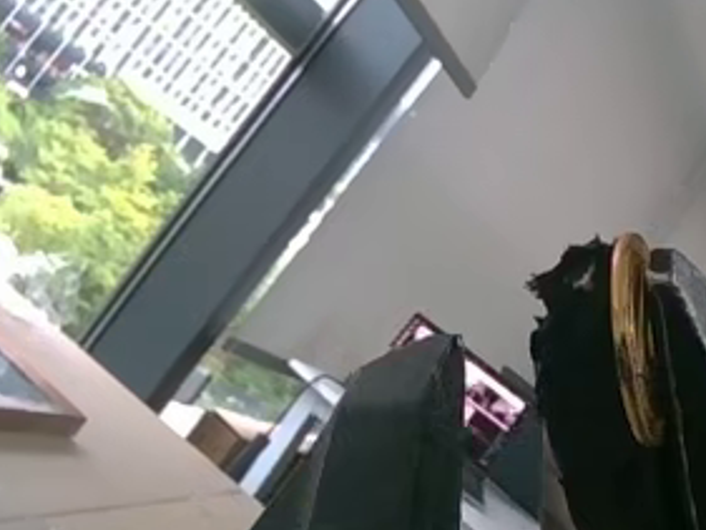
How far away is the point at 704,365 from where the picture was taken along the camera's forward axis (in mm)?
98

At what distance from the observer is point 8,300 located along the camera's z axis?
0.791 meters

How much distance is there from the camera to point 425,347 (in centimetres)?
9.3

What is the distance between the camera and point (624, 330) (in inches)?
3.92

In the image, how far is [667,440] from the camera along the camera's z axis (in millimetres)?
102
